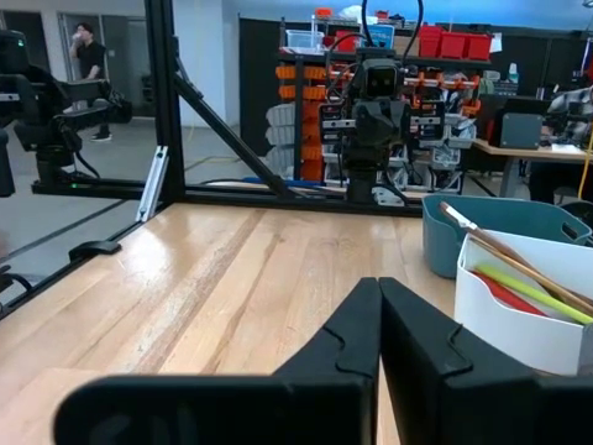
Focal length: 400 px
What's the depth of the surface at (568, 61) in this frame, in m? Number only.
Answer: 3.81
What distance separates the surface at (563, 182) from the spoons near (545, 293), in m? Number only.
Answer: 2.37
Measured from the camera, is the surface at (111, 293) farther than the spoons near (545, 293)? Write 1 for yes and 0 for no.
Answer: 1
